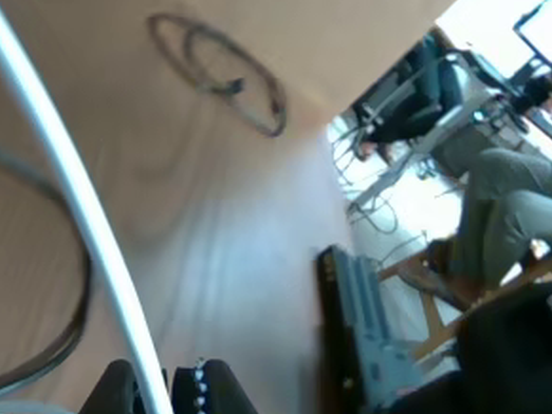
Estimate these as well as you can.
- Which is closer: the surface at (501, 238), the surface at (21, 40)?
- That's the surface at (21, 40).
- Which is closer: the surface at (427, 124), the surface at (329, 388)?
- That's the surface at (329, 388).
- Which is closer: the surface at (349, 278), the surface at (465, 54)?
- That's the surface at (349, 278).
- what is distance of the surface at (247, 289) to the camera
Use millimeters.
- It's roughly 492 mm from the lens.
